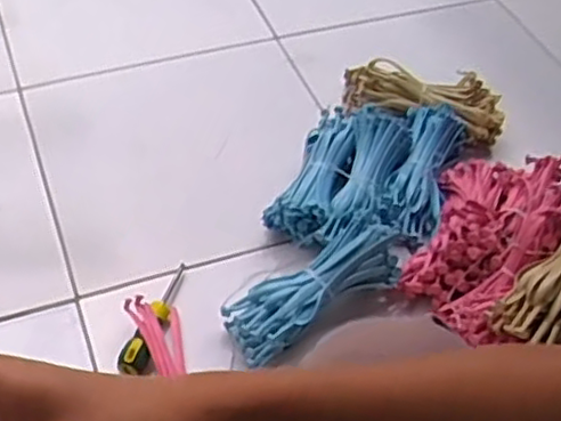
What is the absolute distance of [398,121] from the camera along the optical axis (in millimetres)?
960

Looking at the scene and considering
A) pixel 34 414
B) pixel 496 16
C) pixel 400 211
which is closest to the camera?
pixel 34 414

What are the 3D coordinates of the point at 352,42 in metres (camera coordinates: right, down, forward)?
(0.114, -0.263, 1.251)

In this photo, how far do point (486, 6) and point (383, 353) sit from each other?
97.7 cm

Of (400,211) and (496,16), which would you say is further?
(496,16)

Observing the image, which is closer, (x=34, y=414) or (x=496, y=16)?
(x=34, y=414)

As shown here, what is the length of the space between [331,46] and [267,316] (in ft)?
1.810

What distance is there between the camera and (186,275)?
87.9cm

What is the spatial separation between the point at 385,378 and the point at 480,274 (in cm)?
51.3

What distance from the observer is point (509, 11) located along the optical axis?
124.7 cm

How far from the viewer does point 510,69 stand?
4.366ft

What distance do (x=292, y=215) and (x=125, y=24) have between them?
0.671m

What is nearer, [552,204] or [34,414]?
[34,414]

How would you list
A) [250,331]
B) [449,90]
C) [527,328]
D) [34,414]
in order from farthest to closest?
1. [449,90]
2. [250,331]
3. [527,328]
4. [34,414]

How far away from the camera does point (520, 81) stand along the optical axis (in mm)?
1347

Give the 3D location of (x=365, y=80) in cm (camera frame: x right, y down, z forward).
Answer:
(11.5, -17.5, 107.3)

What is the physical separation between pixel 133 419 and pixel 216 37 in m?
1.146

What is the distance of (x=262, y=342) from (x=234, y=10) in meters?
0.708

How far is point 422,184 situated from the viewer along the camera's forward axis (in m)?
0.932

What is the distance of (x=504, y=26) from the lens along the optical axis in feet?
4.144

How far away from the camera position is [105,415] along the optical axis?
0.295 metres

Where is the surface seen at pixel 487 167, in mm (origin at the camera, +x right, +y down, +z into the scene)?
(249, -51, 944)

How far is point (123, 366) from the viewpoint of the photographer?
78.3 cm
